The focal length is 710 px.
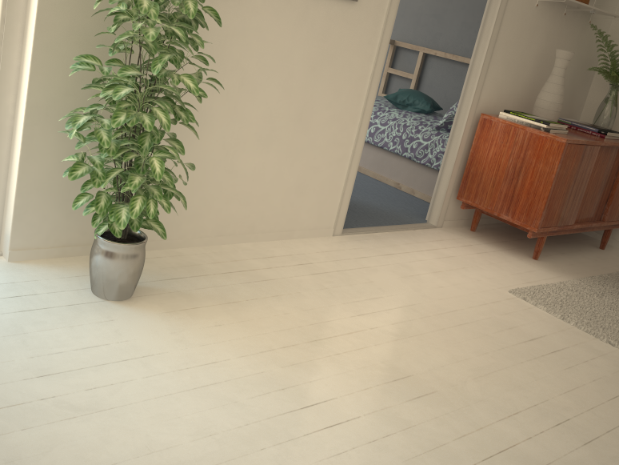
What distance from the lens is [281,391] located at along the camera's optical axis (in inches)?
84.5

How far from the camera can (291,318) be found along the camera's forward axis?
265 centimetres

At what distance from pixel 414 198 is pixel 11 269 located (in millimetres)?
3033

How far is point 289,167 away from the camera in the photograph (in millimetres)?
3321

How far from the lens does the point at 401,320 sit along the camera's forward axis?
2864 millimetres

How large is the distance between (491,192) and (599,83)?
1.48m

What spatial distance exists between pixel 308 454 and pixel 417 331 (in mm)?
1024

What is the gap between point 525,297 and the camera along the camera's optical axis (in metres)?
3.44

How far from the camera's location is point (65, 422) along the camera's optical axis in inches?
69.6

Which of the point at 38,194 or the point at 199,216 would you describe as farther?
the point at 199,216

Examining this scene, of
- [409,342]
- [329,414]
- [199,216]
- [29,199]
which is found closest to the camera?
[329,414]

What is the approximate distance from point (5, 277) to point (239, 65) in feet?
4.05

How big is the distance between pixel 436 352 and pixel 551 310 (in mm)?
948

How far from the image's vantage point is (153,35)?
2012 millimetres

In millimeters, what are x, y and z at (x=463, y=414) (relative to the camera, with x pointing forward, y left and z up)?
(2270, -481, -570)

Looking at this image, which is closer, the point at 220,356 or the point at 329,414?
the point at 329,414

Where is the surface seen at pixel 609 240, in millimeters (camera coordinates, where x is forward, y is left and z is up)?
(4942, -2054, -52)

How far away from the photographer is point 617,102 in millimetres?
4845

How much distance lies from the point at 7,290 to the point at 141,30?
0.99m

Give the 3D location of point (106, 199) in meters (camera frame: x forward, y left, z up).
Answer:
(2.26, 0.65, 0.11)

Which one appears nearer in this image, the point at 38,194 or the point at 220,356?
the point at 220,356

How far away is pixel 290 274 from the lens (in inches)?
121

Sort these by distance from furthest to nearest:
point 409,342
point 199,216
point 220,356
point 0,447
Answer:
point 199,216
point 409,342
point 220,356
point 0,447
